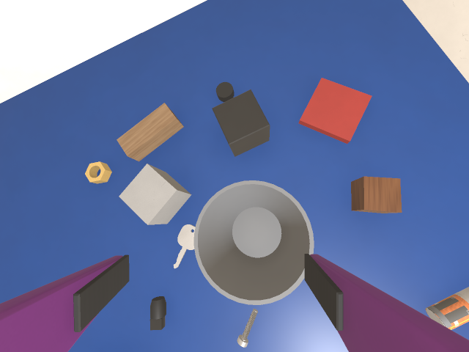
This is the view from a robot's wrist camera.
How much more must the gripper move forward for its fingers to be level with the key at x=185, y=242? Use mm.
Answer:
148mm.
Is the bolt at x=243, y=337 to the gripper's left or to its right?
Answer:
Right.
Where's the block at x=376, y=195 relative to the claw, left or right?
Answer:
Right.
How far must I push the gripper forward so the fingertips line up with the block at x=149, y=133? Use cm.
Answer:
16.0cm.
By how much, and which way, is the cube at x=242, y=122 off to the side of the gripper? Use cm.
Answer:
Right by 1.8cm.
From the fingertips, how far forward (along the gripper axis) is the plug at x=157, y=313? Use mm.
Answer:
122mm.
